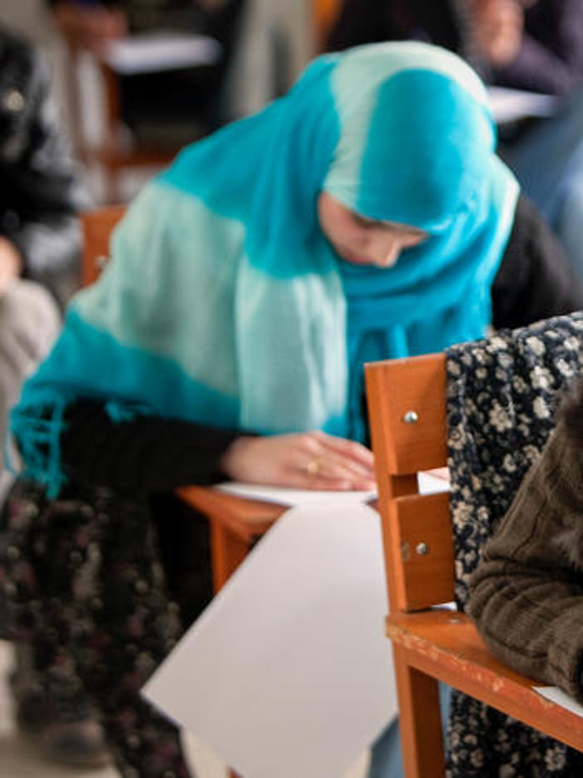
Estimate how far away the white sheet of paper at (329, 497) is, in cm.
355.2
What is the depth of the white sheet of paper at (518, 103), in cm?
776.1
